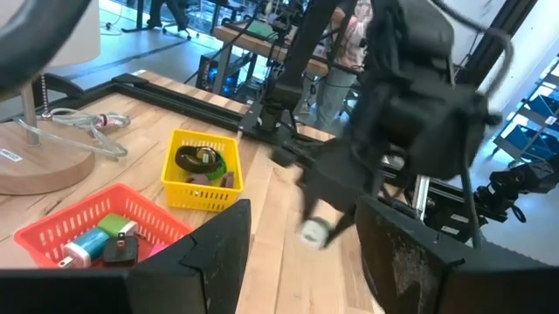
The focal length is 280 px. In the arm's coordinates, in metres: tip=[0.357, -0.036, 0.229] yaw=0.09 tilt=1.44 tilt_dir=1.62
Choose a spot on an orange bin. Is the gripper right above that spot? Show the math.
Orange bin: at (44, 236)
Spot straight below the gripper: below the image
Error right in the image ≈ -0.193 m
Error up in the image ≈ 0.118 m
Image right, in the arm's axes = (cos(yaw), sin(yaw)) = (cos(0.09), sin(0.09)) = (0.996, 0.090)
Image up, in the arm's axes = (-sin(yaw), cos(yaw)) = (-0.090, 0.996)
Move = error right × image right + error up × image up = -0.193 × (0.996, 0.090) + 0.118 × (-0.090, 0.996) = (-0.203, 0.100) m
Goal = tip + move = (0.357, -0.036) + (-0.203, 0.100) = (0.154, 0.064) m
Length of the move = √((-0.203)² + 0.100²) = 0.226 m
Lined up (within 0.02 m)? 0.226 ≥ 0.02, so no
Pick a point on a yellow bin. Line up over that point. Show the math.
Yellow bin: at (193, 196)
Spot straight below the gripper: below the image
Error right in the image ≈ -0.079 m
Error up in the image ≈ 0.244 m
Image right, in the arm's axes = (cos(yaw), sin(yaw)) = (cos(0.09), sin(0.09)) = (0.996, 0.090)
Image up, in the arm's axes = (-sin(yaw), cos(yaw)) = (-0.090, 0.996)
Move = error right × image right + error up × image up = -0.079 × (0.996, 0.090) + 0.244 × (-0.090, 0.996) = (-0.101, 0.236) m
Goal = tip + move = (0.357, -0.036) + (-0.101, 0.236) = (0.256, 0.200) m
Length of the move = √((-0.101)² + 0.236²) = 0.257 m
Already lined up (within 0.02 m)? 0.257 ≥ 0.02, so no
